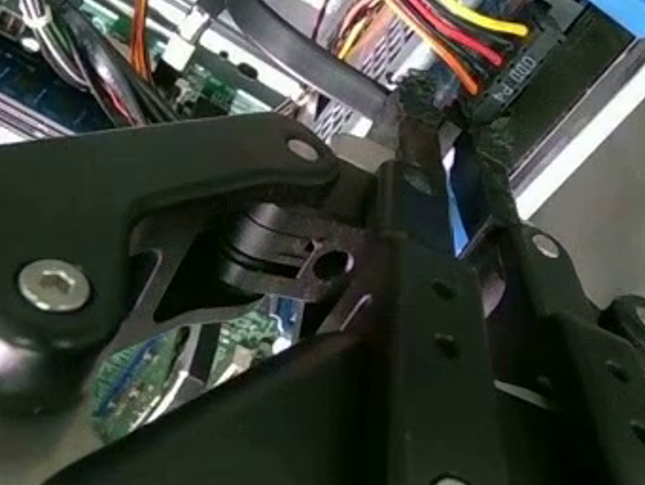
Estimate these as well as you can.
Let me know the depth of the spot at (256, 144). (Unit: cm) Tell me briefly. -> Seen from the camera, the spot at (256, 144) lies at a depth of 10.6 cm.
In this picture, how far from the camera is the spot at (65, 315)? (Unit: cm) Tell me briefly. -> In this image, the depth of the spot at (65, 315) is roughly 7.1 cm.
distance from camera to the spot at (477, 65)? (Unit: cm) Tell me briefly. -> The spot at (477, 65) is at a depth of 14.6 cm.
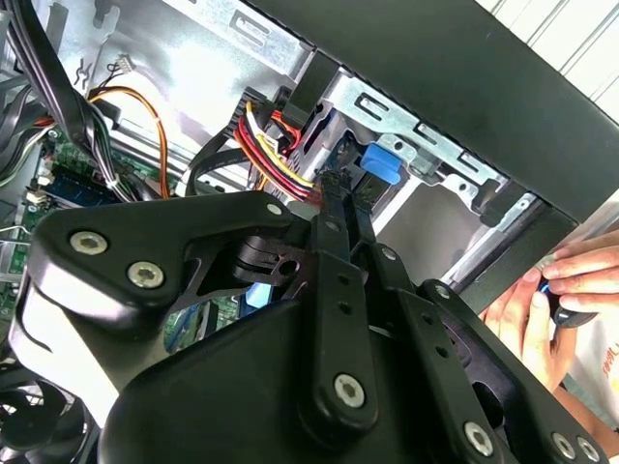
Let me know the depth of the spot at (573, 429). (Unit: cm) Tell me briefly. -> Seen from the camera, the spot at (573, 429) lies at a depth of 8.4 cm.
In this picture, how far from the camera is the spot at (507, 164)? (Unit: cm) Tell me briefly. -> In this image, the depth of the spot at (507, 164) is roughly 14.3 cm.
distance from camera to the spot at (17, 195)? (Unit: cm) Tell me briefly. -> The spot at (17, 195) is at a depth of 31.4 cm.
